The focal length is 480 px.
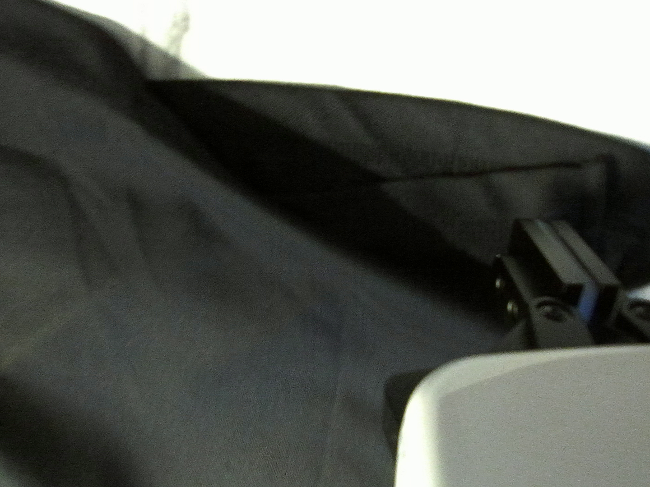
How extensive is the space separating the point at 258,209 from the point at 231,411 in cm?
9.7

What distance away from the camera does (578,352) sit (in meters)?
0.076

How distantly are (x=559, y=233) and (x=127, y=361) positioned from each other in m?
0.180

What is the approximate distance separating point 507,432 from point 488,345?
44 mm

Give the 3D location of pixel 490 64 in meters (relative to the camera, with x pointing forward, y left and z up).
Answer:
(0.163, -0.058, 0.062)

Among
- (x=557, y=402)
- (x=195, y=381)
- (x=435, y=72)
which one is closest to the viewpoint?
(x=557, y=402)

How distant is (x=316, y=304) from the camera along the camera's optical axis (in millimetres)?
194

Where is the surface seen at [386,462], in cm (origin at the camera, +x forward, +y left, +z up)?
(8.4, -1.1, -3.9)

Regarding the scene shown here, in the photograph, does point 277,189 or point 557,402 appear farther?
point 277,189

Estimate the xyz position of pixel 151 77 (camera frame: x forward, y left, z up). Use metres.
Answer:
(0.185, 0.066, 0.063)

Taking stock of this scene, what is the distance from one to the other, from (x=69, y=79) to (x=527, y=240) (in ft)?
0.552

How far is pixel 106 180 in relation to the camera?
0.192 metres

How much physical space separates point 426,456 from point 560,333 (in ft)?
0.177

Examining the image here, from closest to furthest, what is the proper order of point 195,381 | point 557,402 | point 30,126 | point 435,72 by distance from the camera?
point 557,402
point 435,72
point 30,126
point 195,381

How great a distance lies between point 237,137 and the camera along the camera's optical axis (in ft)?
0.596

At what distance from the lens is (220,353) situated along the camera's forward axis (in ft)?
0.670

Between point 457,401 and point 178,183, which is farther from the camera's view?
point 178,183

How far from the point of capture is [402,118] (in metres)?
0.168

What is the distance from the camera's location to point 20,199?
0.198 m

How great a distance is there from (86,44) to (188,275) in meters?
0.093

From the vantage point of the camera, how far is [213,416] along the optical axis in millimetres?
216

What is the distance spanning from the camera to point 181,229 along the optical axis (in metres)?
0.191

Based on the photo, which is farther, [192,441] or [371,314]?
[192,441]
